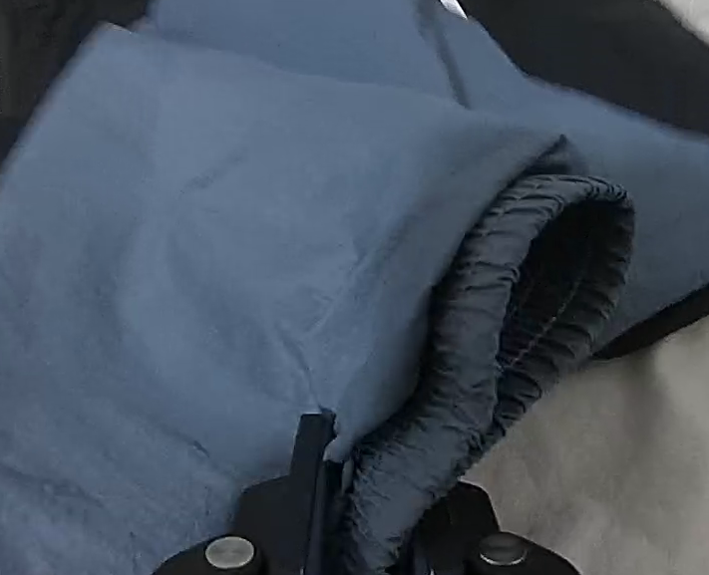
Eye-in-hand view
Q: How long would a straight line from the surface at x=484, y=479 to the surface at x=5, y=46 be (centimetres)? Roughly is fine. Leave out the unit.
A: 27
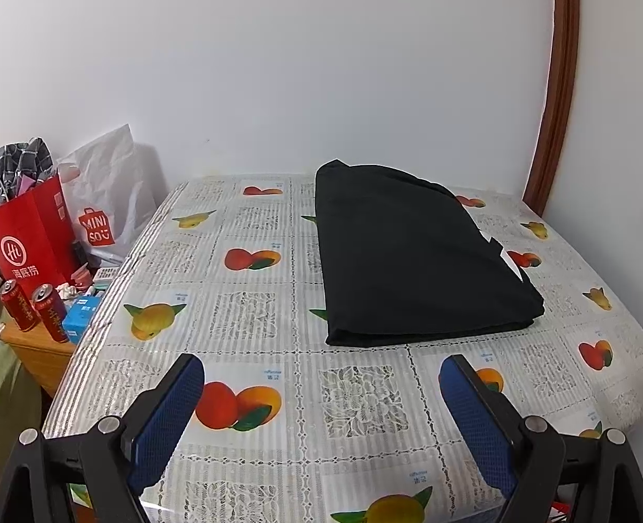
Q: How long would a straight line from the surface at x=61, y=174 to the surface at x=359, y=19 be (centimetres)? Roughly is fine. Leave out the unit.
A: 69
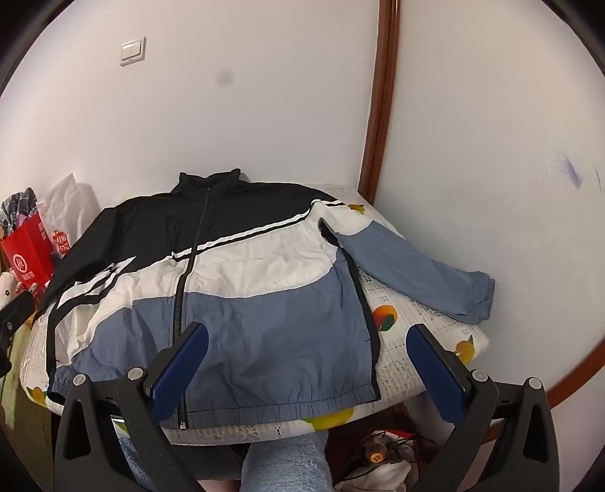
Q: How long would a straight line from the surface at x=183, y=164 to the surface at x=223, y=374 be (centimetres)? Roughly is fine. Leave out the unit.
A: 63
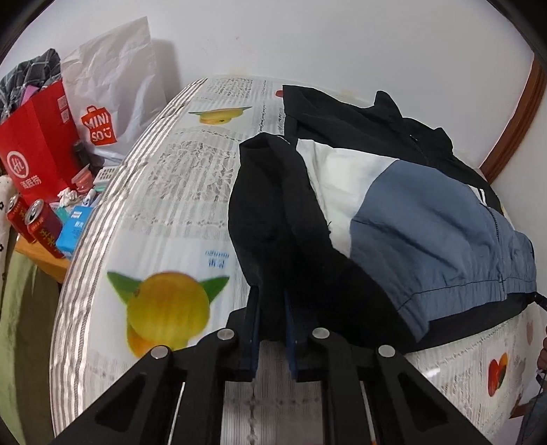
Q: How long would a straight line from the surface at x=332, y=122 to the surface at x=105, y=190 be (centimetres)? Roughly is fine. Leave out the unit.
A: 25
